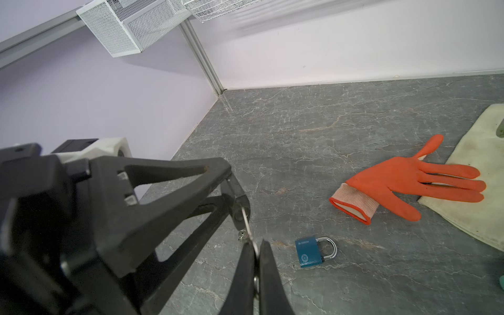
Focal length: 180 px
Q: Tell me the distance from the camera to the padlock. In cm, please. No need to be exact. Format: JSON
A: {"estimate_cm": 28}
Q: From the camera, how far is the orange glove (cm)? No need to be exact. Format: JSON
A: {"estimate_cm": 29}
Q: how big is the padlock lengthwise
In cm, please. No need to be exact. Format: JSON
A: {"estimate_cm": 6}
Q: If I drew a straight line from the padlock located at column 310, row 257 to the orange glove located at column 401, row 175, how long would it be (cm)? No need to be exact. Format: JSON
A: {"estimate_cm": 19}
